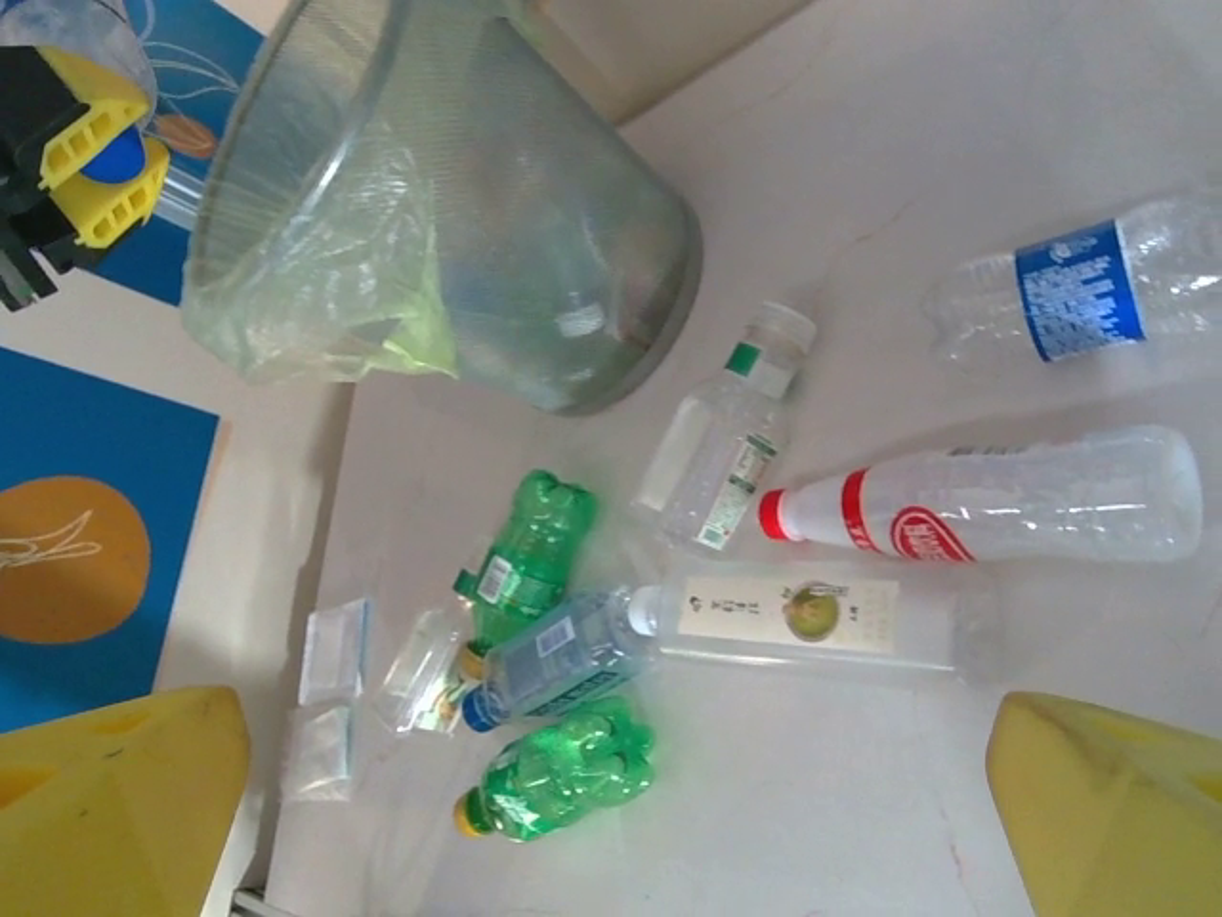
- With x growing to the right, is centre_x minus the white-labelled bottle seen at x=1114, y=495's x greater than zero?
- no
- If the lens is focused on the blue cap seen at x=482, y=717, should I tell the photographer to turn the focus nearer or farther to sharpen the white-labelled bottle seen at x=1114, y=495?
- nearer
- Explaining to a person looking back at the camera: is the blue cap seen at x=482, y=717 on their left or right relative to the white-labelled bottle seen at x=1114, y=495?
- right
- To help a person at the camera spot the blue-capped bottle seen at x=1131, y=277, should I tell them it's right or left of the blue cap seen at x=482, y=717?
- right
